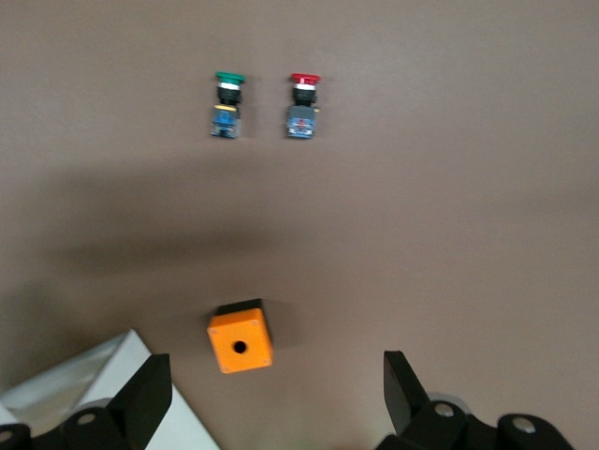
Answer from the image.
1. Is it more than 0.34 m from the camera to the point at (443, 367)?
yes
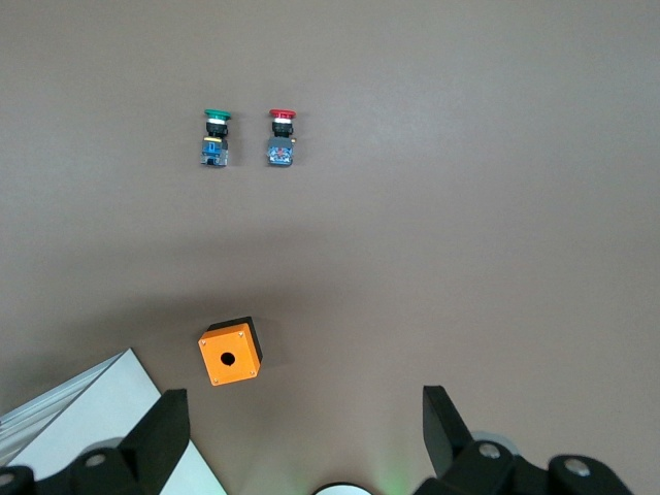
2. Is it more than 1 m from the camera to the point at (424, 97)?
no
